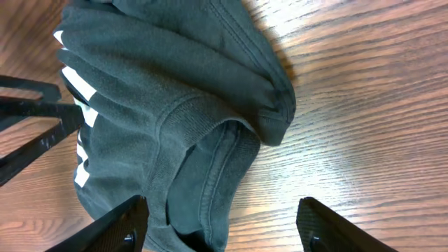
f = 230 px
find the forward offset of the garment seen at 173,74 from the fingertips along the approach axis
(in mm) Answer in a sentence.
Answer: The remaining forward travel before the fingers are even with the garment seen at 173,74 is 102 mm.
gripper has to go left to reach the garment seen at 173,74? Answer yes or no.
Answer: Yes.
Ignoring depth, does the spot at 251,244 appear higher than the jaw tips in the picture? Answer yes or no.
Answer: No.
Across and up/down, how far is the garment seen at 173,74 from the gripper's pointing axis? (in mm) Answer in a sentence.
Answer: To line the gripper up with the garment seen at 173,74 in its own frame, it should move 38 mm to the left and 34 mm up.
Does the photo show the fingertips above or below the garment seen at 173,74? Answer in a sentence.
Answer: The fingertips appear below the garment seen at 173,74 in the photo.
